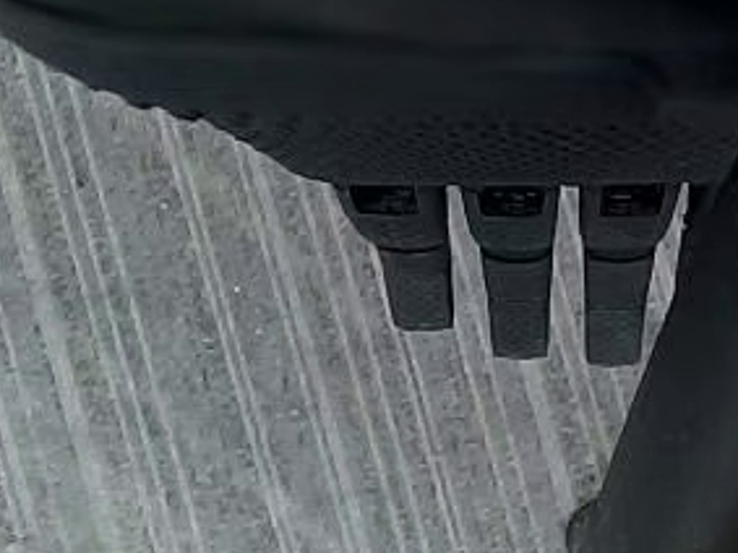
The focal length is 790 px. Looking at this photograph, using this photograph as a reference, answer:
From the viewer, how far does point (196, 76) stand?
6.9 centimetres

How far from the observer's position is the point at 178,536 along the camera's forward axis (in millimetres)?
582

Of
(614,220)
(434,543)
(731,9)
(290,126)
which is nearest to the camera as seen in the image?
(731,9)

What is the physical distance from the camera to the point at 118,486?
59.1 centimetres

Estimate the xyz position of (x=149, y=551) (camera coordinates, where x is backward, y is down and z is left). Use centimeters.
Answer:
(-58.4, 18.9, 14.4)

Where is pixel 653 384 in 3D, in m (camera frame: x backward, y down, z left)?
(-0.072, 0.010, -0.027)

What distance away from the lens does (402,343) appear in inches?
22.34

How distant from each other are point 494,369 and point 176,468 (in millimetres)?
227

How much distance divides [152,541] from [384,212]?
0.52 m

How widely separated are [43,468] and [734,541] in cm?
59.6

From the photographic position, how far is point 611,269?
0.471 feet

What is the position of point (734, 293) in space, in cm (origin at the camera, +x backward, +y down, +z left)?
(-5.9, 0.1, -2.9)

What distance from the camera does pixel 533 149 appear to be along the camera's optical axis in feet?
0.25

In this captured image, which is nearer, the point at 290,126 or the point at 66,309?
the point at 290,126

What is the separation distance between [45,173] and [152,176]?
67 millimetres

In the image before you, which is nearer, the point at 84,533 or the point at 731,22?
the point at 731,22

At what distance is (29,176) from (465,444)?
0.34 meters

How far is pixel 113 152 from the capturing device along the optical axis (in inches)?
24.16

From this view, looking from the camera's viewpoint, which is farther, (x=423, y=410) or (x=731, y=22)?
(x=423, y=410)

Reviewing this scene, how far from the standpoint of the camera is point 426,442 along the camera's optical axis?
559 millimetres

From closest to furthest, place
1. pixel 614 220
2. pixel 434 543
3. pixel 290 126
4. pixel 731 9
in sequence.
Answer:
pixel 731 9 < pixel 290 126 < pixel 614 220 < pixel 434 543

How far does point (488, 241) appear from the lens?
0.449 feet

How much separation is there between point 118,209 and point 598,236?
0.52 metres
